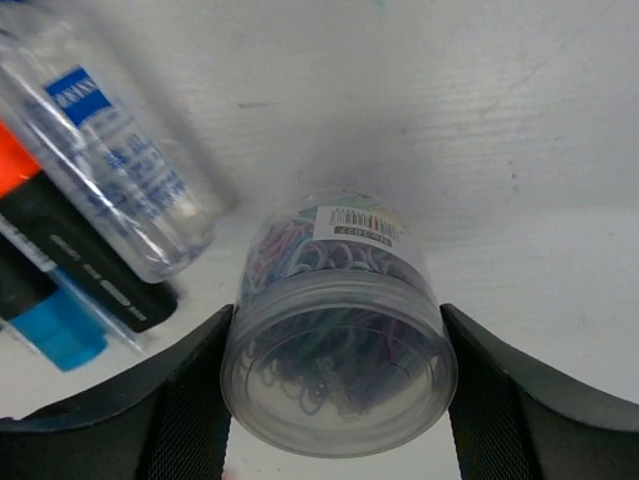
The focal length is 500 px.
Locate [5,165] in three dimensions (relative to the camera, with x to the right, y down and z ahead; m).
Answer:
(-0.104, -0.025, 0.168)

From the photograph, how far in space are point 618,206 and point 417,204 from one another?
7.7 centimetres

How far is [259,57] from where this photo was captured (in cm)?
16.0

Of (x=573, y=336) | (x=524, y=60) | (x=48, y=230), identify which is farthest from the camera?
(x=573, y=336)

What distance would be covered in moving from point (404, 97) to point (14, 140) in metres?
0.130

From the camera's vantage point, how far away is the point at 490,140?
0.557ft

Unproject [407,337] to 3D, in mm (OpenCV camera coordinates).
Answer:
(20, 22, 112)

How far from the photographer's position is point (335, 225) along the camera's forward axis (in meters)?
0.128

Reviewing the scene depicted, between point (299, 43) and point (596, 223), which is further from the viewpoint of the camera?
point (596, 223)

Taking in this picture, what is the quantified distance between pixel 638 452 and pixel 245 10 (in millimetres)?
151

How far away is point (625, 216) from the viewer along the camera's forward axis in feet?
0.599

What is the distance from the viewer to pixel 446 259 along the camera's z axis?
196 mm

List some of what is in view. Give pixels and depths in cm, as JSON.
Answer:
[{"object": "clip pot", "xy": [339, 361], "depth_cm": 11.4}]

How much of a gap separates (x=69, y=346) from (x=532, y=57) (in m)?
0.208

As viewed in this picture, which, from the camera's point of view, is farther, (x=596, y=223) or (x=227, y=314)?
(x=596, y=223)

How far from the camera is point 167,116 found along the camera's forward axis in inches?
6.73

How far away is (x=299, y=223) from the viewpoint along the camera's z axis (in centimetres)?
13.4

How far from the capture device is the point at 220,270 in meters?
0.203
